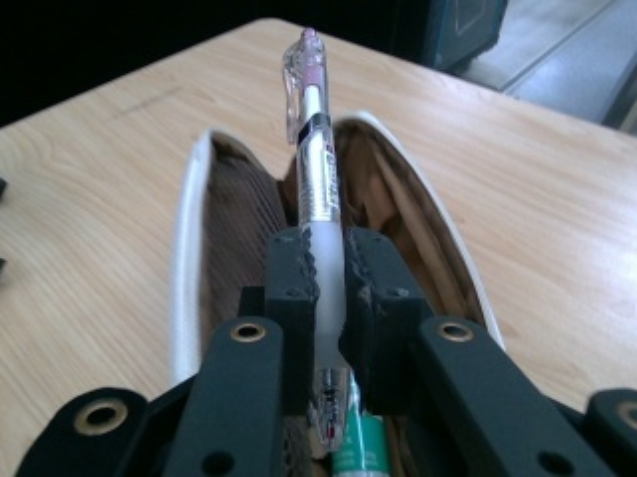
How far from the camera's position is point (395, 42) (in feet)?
4.435

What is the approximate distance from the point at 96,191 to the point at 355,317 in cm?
32.2

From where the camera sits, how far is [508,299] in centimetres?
26.9

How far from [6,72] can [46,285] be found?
2.582 ft

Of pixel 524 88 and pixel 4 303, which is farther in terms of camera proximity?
pixel 524 88

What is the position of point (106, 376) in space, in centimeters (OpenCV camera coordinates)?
(-11.9, 7.7, 23.3)

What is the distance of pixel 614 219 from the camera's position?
317 millimetres

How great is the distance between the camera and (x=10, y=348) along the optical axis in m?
0.244

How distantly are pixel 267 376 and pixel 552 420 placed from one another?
0.037 metres

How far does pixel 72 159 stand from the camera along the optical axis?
37.2cm

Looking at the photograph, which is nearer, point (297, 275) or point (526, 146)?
point (297, 275)

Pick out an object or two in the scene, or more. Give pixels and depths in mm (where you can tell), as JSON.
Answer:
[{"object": "white pencil case", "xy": [186, 261], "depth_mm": 154}, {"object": "clear pen", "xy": [313, 150]}]

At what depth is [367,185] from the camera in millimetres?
222

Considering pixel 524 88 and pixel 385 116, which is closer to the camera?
pixel 385 116

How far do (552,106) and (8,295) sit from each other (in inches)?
72.19

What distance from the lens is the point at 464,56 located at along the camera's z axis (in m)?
1.730

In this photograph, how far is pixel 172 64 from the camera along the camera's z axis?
19.63 inches

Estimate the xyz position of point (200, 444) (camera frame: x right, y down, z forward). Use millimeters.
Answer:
(-14, 24, 50)
